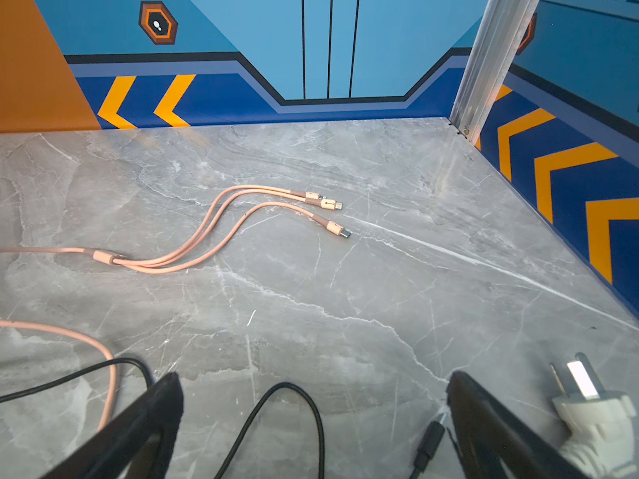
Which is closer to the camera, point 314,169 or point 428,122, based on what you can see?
point 314,169

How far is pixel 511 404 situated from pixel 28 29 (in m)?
0.609

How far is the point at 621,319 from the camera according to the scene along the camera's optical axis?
20.2 cm

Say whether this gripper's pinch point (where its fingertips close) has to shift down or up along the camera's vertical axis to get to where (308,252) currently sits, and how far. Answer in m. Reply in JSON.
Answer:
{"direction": "up", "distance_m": 0.038}

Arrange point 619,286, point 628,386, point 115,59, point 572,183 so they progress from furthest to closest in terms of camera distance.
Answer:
point 115,59 → point 572,183 → point 619,286 → point 628,386

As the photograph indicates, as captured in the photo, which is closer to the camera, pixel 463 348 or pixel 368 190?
pixel 463 348

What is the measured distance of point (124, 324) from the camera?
189 mm

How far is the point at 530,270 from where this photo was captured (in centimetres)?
22.9

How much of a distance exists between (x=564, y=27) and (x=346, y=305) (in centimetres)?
38.6

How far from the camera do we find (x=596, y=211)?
287 mm

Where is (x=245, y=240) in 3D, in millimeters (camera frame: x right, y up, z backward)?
(-67, -1, -244)

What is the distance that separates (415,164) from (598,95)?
183mm

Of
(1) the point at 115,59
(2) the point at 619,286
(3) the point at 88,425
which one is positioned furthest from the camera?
(1) the point at 115,59

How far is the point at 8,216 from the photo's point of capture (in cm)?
25.6

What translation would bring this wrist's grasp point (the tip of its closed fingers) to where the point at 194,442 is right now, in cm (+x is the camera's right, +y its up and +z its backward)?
(-6.7, -5.4, -5.1)

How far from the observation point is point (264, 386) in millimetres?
166

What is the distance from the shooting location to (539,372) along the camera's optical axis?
0.577 ft

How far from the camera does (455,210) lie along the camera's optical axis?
0.276m

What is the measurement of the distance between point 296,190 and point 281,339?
0.516ft

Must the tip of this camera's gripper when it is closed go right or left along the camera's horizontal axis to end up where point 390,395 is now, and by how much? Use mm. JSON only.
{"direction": "right", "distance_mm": 44}

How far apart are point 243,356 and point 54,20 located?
45.3 centimetres

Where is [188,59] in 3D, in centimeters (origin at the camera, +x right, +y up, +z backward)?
(-18.3, 23.5, -36.7)

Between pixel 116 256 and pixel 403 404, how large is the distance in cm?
23.2

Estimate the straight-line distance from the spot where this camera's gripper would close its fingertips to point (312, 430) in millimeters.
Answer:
76

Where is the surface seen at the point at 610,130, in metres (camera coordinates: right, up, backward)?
(0.288, 0.101, -0.269)

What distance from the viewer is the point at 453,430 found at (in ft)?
0.506

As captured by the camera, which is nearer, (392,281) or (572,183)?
(392,281)
